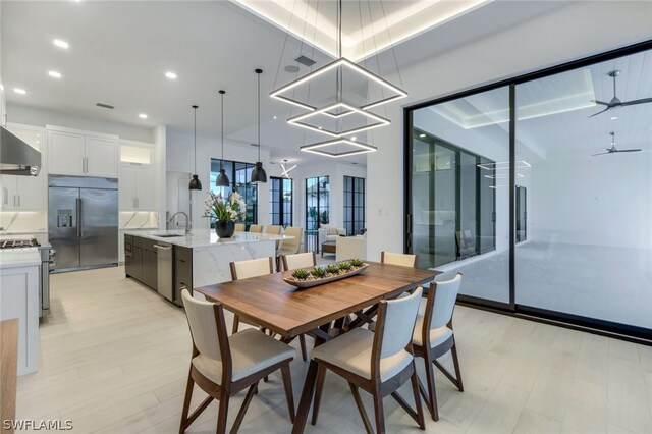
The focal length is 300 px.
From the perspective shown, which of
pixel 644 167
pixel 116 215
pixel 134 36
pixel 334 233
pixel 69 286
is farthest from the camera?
pixel 334 233

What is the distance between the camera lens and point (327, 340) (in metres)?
2.03

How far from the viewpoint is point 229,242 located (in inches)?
152

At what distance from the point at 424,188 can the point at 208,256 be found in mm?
3216

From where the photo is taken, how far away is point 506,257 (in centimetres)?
371

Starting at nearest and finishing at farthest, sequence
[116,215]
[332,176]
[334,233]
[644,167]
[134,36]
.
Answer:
1. [644,167]
2. [134,36]
3. [116,215]
4. [334,233]
5. [332,176]

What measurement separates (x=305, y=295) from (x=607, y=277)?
11.0 ft

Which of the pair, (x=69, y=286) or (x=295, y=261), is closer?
(x=295, y=261)

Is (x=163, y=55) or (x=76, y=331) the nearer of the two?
(x=76, y=331)

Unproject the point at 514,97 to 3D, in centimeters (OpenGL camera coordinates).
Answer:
(229, 145, -359)

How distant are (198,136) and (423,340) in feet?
26.5

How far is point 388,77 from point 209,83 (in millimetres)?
2864

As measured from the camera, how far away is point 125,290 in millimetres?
4633

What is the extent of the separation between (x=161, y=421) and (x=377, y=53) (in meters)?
4.37

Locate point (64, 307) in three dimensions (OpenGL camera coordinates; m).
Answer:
(-3.41, -1.17, -3.87)

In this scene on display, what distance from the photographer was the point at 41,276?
342cm

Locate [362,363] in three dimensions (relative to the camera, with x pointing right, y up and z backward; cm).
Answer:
(20, -80, -162)

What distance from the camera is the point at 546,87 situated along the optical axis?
134 inches

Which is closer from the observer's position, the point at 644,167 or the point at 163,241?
the point at 644,167

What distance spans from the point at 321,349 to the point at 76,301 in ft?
13.7

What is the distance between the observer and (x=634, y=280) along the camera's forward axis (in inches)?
118

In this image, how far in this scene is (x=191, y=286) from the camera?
11.6 ft

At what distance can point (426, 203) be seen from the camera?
453cm
